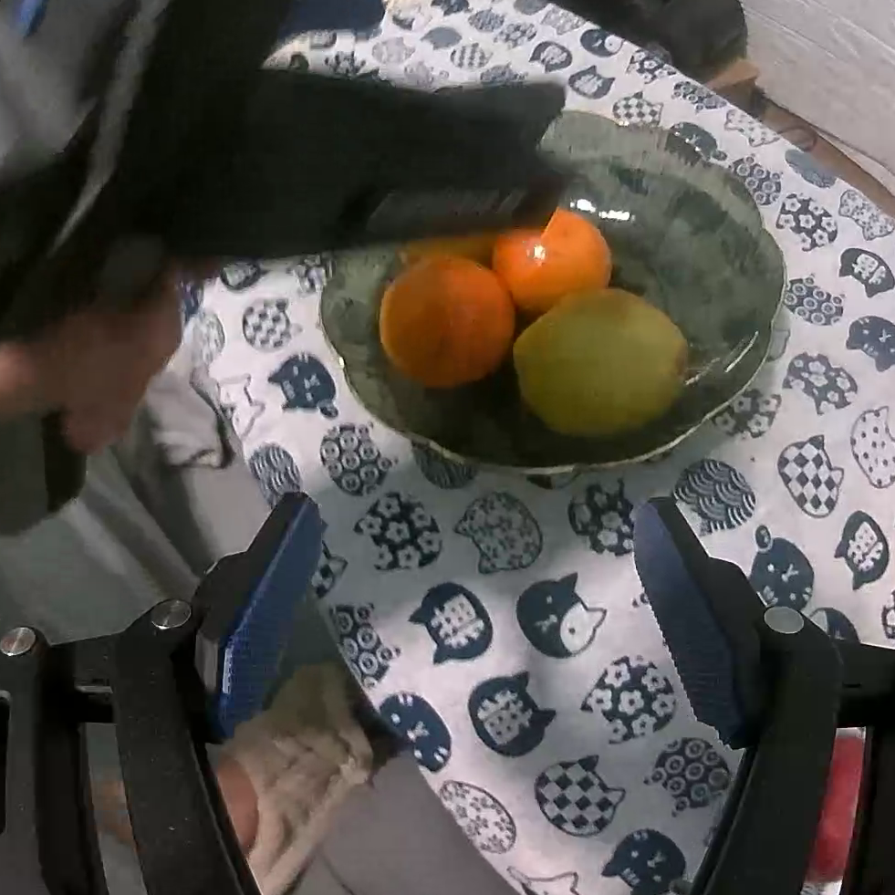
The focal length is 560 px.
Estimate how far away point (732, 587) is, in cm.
8.0
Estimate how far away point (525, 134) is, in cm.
11.3
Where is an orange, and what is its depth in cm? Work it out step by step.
Position in the image: (449, 319)
Edge pixels: (385, 351), (506, 291)
Apparent size = √((506 − 385)² + (351 − 291)²) = 135 px
True size ≈ 6.7 cm
Distance from the camera = focal length × true size ÷ apparent size = 560 × 6.7 ÷ 135 = 27.8 cm
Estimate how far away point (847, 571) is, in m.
0.215
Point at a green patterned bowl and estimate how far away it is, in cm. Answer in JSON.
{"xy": [692, 244], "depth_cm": 33.0}
